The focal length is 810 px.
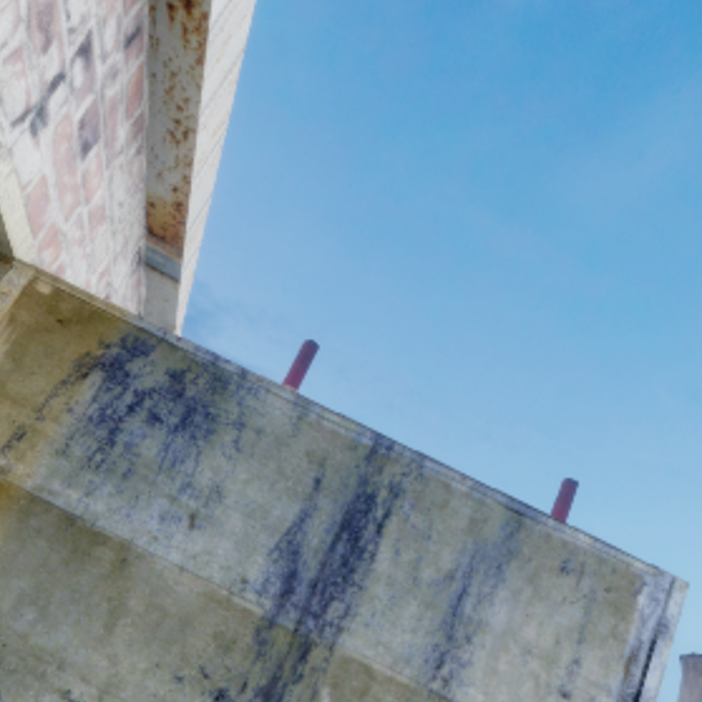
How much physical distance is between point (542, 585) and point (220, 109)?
259 centimetres

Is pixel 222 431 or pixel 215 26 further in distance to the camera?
pixel 215 26

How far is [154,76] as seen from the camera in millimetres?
3473

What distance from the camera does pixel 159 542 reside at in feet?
8.69

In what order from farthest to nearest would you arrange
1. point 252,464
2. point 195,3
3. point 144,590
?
point 195,3 → point 252,464 → point 144,590

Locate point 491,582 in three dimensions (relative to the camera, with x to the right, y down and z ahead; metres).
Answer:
(0.49, 0.82, 2.79)

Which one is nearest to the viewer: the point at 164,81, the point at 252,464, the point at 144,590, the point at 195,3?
the point at 144,590

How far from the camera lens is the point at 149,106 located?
3.67 metres

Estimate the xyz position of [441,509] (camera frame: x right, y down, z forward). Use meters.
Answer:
(0.32, 0.58, 2.86)

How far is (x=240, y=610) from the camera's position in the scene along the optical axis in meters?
2.61

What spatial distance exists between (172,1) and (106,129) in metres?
0.57

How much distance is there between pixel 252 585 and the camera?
8.68ft

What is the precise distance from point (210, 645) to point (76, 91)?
1.95 m

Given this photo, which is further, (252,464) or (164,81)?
(164,81)

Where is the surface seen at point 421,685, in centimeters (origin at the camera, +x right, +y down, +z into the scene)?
(23, 112, 261)

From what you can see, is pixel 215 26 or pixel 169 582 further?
pixel 215 26

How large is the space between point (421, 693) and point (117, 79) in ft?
8.27

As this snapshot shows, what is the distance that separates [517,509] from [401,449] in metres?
0.47

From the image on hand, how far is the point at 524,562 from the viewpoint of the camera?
2.84 m

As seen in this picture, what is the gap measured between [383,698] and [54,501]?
50.3 inches

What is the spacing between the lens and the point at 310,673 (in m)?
2.57

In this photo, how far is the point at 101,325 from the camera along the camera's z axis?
115 inches

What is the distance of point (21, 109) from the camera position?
8.23ft
